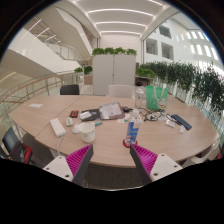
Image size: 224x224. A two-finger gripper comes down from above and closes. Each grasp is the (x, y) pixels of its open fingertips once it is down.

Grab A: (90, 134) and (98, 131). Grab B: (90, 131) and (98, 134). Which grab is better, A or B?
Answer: B

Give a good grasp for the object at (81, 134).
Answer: [[79, 135], [95, 134]]

